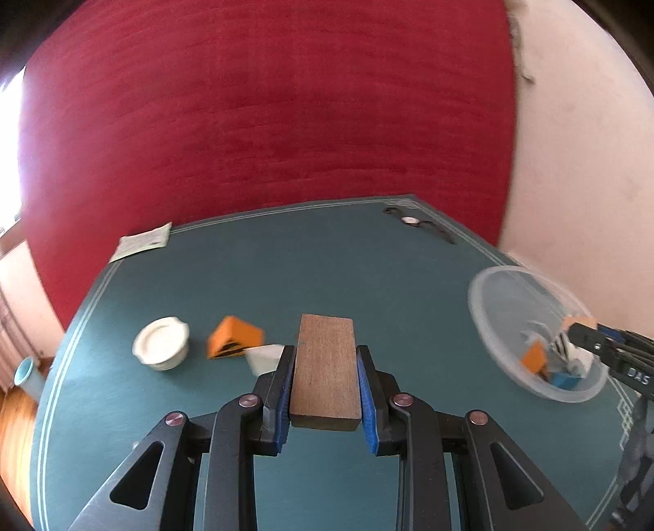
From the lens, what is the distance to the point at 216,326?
0.865ft

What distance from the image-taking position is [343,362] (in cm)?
10.6

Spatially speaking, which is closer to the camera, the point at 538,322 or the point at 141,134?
the point at 538,322

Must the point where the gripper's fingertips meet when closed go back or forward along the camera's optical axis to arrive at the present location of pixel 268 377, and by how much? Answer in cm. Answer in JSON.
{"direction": "back", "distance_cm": 3.3}

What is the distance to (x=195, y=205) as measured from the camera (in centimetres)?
50.3

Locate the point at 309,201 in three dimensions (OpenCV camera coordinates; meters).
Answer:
(-0.046, -0.205, 0.585)

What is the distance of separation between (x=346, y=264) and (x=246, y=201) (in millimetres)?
326

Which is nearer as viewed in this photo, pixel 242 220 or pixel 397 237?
pixel 397 237

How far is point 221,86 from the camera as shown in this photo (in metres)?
0.377

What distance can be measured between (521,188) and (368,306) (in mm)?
909

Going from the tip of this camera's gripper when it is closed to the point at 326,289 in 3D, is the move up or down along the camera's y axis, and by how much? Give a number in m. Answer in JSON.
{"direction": "up", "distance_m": 0.030}

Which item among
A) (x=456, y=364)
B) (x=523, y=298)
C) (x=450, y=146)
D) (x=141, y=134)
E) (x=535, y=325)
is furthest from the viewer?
(x=450, y=146)

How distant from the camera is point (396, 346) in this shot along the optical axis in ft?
0.790

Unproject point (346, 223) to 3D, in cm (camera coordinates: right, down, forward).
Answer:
(3.4, -12.2, 47.9)

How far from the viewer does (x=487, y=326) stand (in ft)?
0.681

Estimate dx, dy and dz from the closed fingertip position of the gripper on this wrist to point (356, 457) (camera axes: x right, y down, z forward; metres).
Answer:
(0.021, 0.092, 0.024)

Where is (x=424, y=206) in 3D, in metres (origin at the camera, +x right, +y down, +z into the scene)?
(0.237, -0.195, 0.567)

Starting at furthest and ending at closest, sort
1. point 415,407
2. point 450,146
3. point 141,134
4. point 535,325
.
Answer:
1. point 450,146
2. point 141,134
3. point 535,325
4. point 415,407

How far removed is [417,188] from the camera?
25.18 inches

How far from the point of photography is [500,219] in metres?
0.803

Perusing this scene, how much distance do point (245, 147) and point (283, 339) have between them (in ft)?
1.466

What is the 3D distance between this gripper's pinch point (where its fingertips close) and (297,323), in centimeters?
14.4

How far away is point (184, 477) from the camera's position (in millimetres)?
48

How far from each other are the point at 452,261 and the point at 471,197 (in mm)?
507

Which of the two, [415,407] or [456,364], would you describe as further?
[456,364]

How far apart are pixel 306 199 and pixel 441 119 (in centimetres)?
45.1

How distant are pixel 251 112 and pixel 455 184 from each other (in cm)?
61.0
